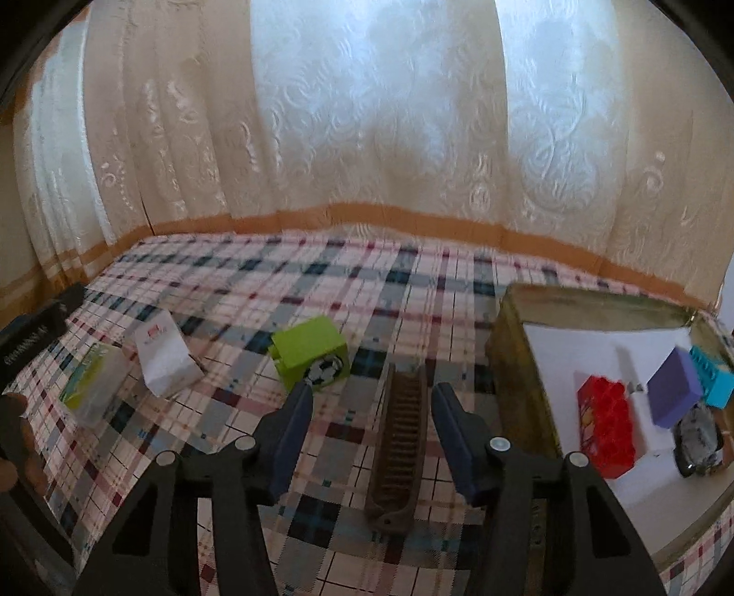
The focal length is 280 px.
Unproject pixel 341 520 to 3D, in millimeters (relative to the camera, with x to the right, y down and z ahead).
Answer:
(-14, 100, 111)

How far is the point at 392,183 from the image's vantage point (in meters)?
0.304

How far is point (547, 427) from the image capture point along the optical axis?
97 mm

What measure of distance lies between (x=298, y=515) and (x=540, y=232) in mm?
351

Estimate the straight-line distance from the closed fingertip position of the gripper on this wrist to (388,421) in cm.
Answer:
2.4

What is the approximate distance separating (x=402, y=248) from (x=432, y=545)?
0.938 feet

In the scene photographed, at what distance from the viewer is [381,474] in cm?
11.8

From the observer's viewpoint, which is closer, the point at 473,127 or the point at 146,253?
the point at 473,127

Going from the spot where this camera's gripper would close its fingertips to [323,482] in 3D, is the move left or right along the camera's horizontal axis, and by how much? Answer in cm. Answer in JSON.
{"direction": "left", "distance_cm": 2.5}

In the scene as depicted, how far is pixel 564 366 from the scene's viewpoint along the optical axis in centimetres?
16.7

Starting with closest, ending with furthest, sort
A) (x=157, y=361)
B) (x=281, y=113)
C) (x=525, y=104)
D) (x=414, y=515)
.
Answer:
(x=414, y=515) < (x=157, y=361) < (x=525, y=104) < (x=281, y=113)

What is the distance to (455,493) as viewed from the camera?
0.120 metres

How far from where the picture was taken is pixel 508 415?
0.464ft

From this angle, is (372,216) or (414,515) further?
(372,216)

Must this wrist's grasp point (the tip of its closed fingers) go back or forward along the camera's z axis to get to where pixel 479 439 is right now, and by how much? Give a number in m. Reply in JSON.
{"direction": "back", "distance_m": 0.053}

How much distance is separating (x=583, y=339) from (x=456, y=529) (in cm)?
17.8

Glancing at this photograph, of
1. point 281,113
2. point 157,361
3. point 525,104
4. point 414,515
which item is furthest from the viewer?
point 281,113

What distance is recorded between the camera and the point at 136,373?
0.576ft

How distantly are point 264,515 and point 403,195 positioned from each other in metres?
0.326

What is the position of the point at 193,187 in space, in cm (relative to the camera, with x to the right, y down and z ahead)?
(-27.1, -19.7, 33.8)

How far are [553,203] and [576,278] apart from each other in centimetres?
9.4

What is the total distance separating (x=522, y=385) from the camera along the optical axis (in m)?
0.127

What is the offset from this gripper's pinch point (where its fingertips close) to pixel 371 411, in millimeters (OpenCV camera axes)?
(0, 21, 32)

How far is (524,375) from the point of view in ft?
0.418

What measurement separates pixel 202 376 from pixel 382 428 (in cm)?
13.3

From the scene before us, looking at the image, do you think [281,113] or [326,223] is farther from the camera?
[326,223]

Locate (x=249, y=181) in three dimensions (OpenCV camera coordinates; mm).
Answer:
(-157, -175, 314)
